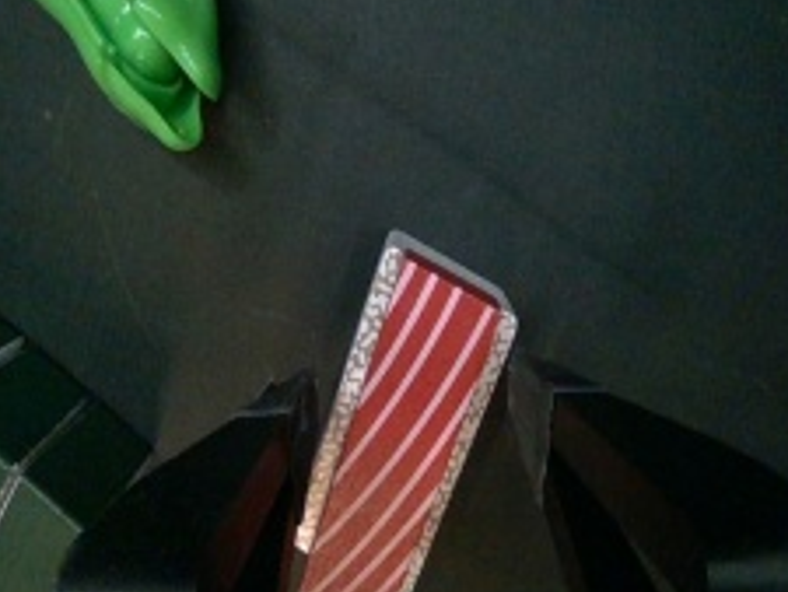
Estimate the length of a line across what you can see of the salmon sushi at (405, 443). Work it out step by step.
True span ≈ 3.6 cm
Opposite edges: (335, 420), (465, 463)
Apparent span = √((465 − 335)² + (463 − 420)²) = 137 px
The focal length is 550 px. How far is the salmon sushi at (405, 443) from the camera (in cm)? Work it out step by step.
Depth = focal length × true span / apparent span = 550 × 3.6 / 137 = 14.5 cm
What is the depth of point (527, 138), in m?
0.160
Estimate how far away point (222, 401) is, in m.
0.180
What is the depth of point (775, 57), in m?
0.151
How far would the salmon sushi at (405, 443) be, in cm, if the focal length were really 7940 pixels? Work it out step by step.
Depth = focal length × true span / apparent span = 7940 × 3.6 / 137 = 208.6 cm
